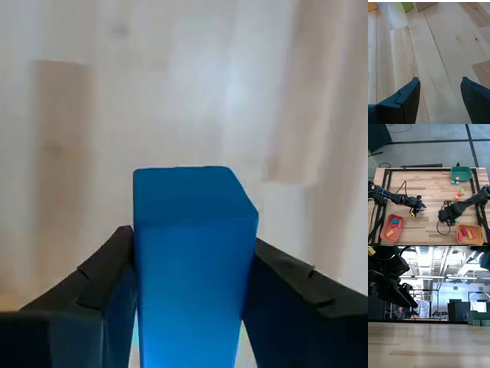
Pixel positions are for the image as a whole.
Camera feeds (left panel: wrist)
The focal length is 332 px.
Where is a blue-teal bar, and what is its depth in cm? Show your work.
Position in the image: (195, 245)
Endpoints: (136, 267), (248, 267)
Size in the image = 248 - 136 = 112 px
Physical size ≈ 2.8 cm
Distance from the camera = focal length · physical size / size in the image = 332 · 2.8 / 112 = 8.3 cm
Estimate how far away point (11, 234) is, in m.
0.243
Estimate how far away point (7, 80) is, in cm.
22.0
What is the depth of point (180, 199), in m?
0.082
